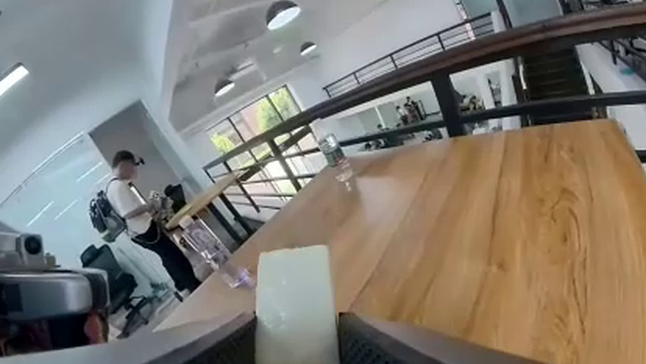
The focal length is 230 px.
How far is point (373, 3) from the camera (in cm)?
416.0
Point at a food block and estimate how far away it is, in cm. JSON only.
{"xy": [298, 311], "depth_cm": 10.1}
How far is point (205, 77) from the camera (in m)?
4.584
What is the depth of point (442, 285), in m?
0.304
